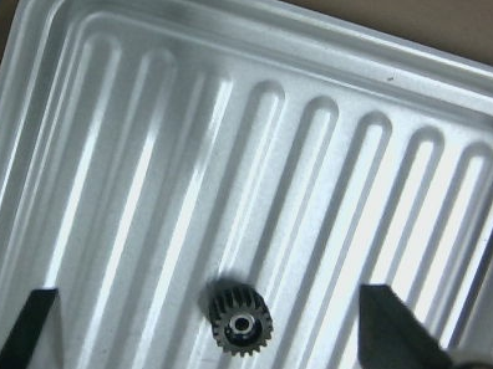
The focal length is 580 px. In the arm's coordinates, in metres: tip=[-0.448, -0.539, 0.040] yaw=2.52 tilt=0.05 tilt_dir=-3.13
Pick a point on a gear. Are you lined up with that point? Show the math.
Gear: pixel (240, 317)
Going straight down, the gripper lands at: (191, 247)
Error right in the picture ≈ 0.017 m
Error up in the picture ≈ -0.025 m
Picture right, in the arm's axes = (cos(yaw), sin(yaw)) = (cos(2.52), sin(2.52)) = (-0.813, 0.582)
Picture up, in the arm's axes = (-sin(yaw), cos(yaw)) = (-0.582, -0.813)
Move = error right × picture right + error up × picture up = 0.017 × (-0.813, 0.582) + (-0.025) × (-0.582, -0.813) = (0.001, 0.030) m
Goal = tip + move = (-0.448, -0.539) + (0.001, 0.030) = (-0.447, -0.509) m
Length of the move = √(0.001² + 0.030²) = 0.030 m
Lined up (within 0.02 m)? 0.030 ≥ 0.02, so no
